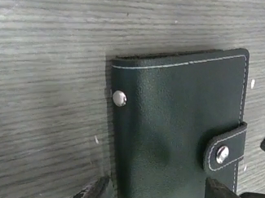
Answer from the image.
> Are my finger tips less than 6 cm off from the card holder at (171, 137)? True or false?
True.
